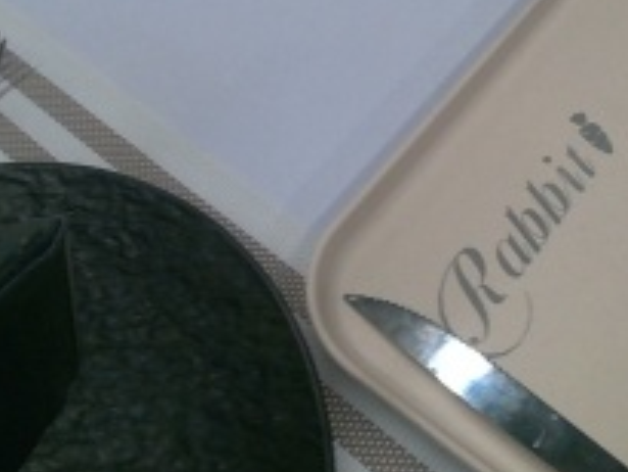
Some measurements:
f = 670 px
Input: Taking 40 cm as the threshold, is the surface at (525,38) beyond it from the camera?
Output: Nope.
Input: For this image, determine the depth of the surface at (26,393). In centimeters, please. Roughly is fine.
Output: About 8 cm.
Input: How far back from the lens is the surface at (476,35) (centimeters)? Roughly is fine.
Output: About 27 cm.
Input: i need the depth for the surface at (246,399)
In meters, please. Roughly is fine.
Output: About 0.19 m.
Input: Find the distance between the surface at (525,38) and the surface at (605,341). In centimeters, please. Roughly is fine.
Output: About 12 cm.
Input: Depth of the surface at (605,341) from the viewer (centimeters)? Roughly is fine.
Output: About 20 cm.
